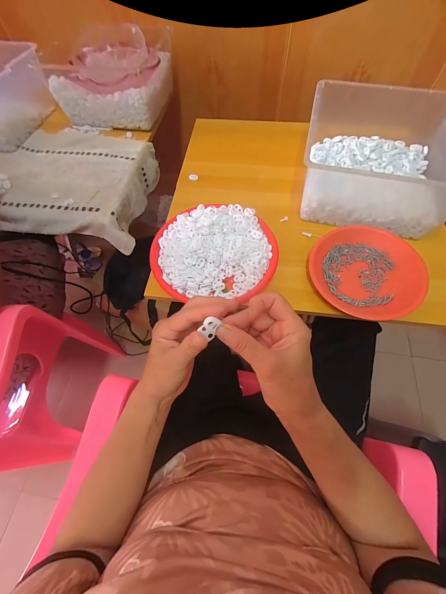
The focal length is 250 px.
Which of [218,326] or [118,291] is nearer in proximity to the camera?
[218,326]

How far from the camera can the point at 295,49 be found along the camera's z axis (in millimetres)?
699

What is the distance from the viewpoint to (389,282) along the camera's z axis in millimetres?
456

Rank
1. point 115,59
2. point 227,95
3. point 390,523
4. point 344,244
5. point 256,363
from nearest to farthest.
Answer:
point 256,363, point 390,523, point 344,244, point 115,59, point 227,95

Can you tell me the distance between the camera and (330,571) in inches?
8.72

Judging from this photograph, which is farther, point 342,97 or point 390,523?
point 342,97

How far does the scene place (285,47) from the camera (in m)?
0.69

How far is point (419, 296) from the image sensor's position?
0.42 metres

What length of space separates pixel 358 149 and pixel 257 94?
439mm

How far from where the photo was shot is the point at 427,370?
86.8cm

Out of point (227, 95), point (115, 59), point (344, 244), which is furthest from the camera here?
point (227, 95)

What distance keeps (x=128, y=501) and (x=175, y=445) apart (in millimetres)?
121

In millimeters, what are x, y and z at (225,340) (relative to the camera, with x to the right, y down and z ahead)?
(2, 42, 243)

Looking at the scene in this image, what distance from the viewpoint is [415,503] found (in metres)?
0.32

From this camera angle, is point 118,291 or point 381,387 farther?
point 381,387

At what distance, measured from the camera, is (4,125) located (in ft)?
2.04

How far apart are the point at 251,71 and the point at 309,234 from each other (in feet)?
1.98

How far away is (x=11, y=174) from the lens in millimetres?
613

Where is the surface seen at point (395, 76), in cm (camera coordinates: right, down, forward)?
(48.0, -61.4, 69.5)

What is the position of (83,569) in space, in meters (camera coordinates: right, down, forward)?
(-0.134, 0.263, 0.241)

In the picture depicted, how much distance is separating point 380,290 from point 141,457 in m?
0.46

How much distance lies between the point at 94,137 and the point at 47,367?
1.998 ft

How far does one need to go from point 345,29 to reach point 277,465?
3.287 ft
